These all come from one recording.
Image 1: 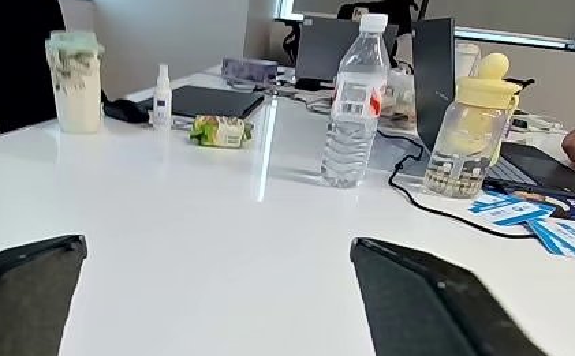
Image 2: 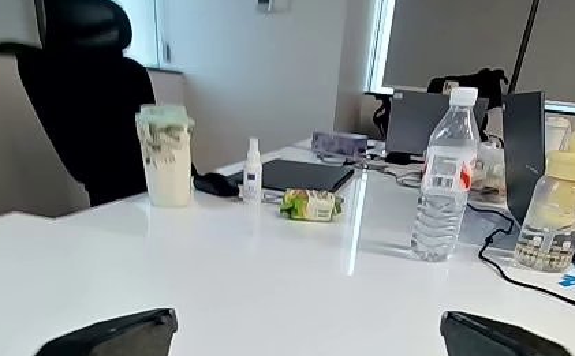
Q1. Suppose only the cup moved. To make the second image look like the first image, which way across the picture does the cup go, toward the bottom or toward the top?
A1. Toward the top

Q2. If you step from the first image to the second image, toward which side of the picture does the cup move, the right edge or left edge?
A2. Right edge

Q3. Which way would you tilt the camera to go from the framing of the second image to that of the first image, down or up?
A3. Down

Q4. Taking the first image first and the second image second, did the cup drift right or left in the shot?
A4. Right

